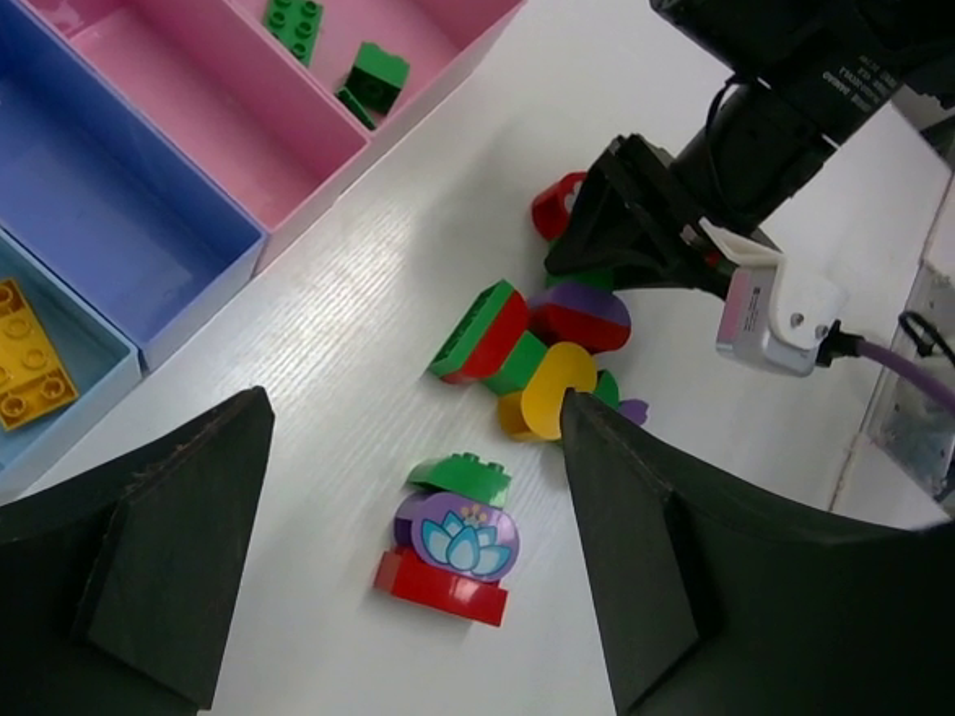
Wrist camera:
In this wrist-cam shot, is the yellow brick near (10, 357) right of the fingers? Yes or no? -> no
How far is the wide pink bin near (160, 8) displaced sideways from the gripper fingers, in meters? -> left 0.145
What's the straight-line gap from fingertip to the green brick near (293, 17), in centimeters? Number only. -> 32.3
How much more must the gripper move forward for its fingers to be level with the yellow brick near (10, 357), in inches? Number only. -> 3.6
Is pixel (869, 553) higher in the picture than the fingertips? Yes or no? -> no
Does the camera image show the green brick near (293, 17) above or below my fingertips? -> above
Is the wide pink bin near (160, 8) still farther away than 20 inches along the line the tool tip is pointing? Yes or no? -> no
